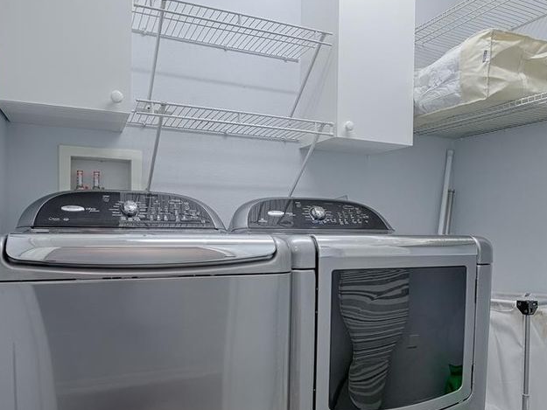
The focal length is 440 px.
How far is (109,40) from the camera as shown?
1.53m

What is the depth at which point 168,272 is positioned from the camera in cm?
113

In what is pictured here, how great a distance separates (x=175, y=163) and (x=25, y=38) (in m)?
0.72

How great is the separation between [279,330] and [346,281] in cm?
26

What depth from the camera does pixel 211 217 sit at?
5.55 ft

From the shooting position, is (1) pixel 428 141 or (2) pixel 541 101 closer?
(2) pixel 541 101

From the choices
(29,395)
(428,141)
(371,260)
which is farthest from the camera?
(428,141)

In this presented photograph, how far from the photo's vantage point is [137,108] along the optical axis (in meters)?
1.69

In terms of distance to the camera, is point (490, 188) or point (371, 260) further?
point (490, 188)

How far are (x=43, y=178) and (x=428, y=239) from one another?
1465 mm

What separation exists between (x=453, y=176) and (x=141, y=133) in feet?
5.96

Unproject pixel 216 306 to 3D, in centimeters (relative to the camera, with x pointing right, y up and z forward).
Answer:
(-15, -28, 118)

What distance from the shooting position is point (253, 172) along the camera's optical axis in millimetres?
2133

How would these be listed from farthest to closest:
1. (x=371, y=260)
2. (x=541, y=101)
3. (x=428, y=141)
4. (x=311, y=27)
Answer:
(x=428, y=141) > (x=311, y=27) > (x=541, y=101) > (x=371, y=260)

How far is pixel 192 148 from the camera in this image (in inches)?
79.3

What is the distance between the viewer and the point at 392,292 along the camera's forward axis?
1425 mm

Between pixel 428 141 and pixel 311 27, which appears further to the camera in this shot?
pixel 428 141

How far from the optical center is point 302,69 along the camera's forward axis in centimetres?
224

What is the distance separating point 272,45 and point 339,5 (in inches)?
13.6

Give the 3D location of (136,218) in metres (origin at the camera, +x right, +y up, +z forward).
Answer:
(-0.48, -0.05, 1.55)

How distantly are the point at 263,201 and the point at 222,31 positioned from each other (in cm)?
78

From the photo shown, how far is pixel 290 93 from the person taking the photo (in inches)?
88.3

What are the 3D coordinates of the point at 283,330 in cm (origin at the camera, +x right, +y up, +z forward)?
(3, -37, 127)
